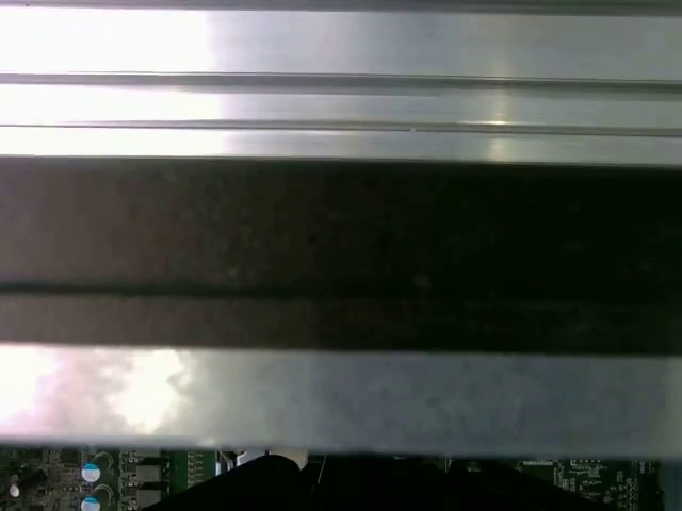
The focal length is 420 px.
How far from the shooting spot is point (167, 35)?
201mm

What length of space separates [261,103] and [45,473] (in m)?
0.189

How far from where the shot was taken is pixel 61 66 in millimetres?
203

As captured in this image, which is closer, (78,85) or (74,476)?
(74,476)

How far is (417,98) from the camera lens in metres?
0.202

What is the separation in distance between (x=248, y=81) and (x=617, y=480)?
24.2 cm

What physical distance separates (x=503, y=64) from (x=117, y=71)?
18.5 cm

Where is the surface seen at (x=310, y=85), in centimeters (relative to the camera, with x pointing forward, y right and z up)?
(20.2, -1.4, 8.4)

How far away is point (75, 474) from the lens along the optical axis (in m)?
0.177

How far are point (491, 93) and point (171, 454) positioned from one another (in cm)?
21.8

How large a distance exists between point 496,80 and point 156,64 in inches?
6.43

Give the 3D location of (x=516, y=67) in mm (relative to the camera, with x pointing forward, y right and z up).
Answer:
(200, 84, 92)

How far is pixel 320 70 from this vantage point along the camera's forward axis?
0.661 feet

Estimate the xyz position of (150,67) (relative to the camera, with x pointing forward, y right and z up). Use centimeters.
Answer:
(20.2, -9.1, 9.3)

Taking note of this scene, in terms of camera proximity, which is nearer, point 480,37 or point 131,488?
point 131,488

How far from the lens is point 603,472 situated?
0.576ft

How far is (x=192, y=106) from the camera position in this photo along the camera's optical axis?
20.4cm

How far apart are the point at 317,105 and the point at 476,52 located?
8.0 centimetres

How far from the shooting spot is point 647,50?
198mm

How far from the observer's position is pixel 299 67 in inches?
7.92
